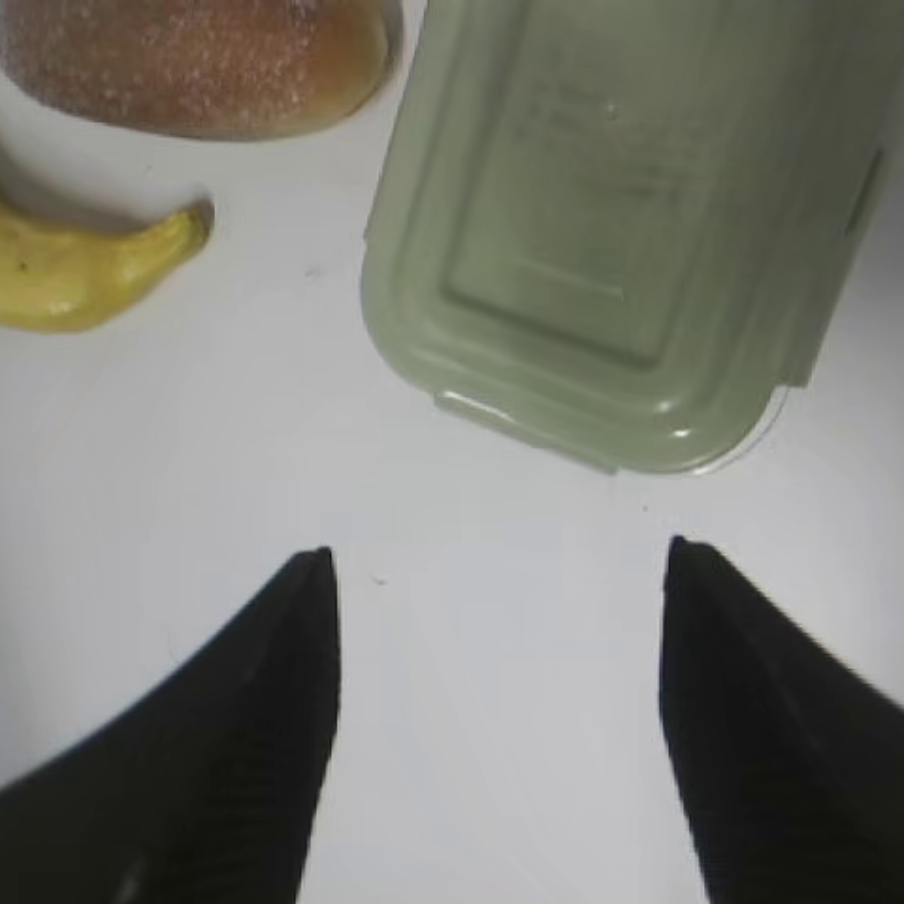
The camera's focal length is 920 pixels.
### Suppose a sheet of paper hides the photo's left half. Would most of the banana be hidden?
yes

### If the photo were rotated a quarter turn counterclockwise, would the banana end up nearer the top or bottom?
bottom

